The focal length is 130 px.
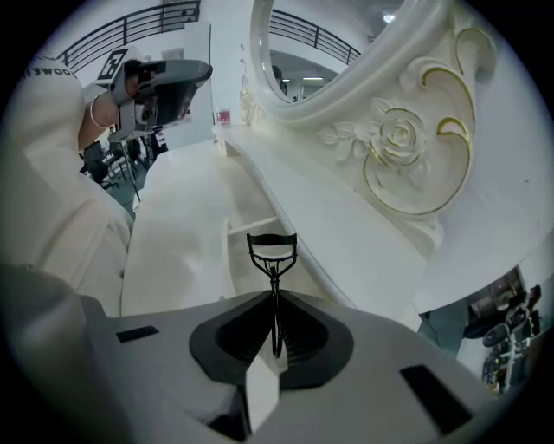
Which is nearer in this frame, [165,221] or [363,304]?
[363,304]

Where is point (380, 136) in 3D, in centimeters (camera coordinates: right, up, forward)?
(11.4, 9.8, 10.7)

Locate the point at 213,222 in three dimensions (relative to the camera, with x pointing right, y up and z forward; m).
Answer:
(-0.122, 0.003, 0.232)

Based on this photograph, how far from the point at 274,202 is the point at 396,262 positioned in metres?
0.166

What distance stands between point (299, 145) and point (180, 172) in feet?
1.185

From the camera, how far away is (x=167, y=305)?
0.436 feet

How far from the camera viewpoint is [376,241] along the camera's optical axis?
13.4 centimetres

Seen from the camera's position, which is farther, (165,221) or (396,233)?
(165,221)

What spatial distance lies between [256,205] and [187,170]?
0.922 feet

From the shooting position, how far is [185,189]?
286 mm

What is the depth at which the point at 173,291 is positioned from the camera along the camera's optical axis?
0.476 feet

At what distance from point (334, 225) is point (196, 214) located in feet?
0.824

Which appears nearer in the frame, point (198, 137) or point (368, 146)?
point (368, 146)

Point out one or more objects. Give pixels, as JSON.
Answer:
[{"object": "black eyelash curler", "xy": [273, 259]}]

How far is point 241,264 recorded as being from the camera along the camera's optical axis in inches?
6.78

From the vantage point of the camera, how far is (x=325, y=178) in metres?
0.214

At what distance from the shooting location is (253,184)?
317 mm

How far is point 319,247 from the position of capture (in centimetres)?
12.3
